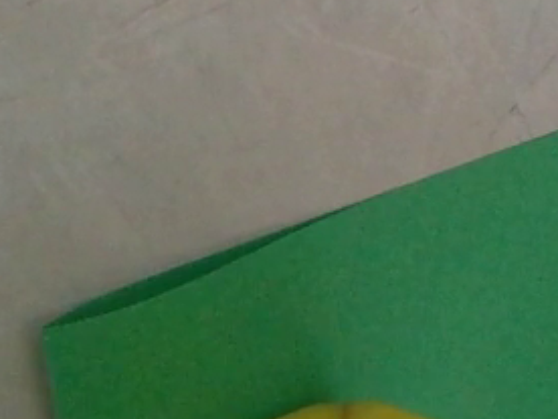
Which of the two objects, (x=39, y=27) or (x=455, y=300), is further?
(x=455, y=300)

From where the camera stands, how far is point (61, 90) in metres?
0.07

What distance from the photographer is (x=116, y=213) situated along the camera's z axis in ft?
0.24

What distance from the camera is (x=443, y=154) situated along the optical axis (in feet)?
0.32

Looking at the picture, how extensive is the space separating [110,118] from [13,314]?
18 millimetres

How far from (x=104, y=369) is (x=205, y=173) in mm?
20

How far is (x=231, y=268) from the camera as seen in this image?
3.20 inches

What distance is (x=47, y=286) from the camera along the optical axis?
2.77 inches

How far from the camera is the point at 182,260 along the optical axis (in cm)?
7.8

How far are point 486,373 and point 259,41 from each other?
6.1 cm

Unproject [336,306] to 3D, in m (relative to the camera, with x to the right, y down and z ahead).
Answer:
(0.007, 0.011, 0.091)

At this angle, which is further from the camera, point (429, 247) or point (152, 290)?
point (429, 247)

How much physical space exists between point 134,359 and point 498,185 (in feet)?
0.18

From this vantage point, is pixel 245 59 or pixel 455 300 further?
pixel 455 300

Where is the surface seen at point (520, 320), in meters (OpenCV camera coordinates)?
(0.035, 0.016, 0.115)

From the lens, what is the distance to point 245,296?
8.3cm

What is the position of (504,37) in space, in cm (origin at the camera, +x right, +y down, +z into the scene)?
(2.9, -2.2, 10.0)

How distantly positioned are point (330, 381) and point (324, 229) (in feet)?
0.06

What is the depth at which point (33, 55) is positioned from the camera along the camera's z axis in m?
0.07

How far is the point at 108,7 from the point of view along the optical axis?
6.8 cm
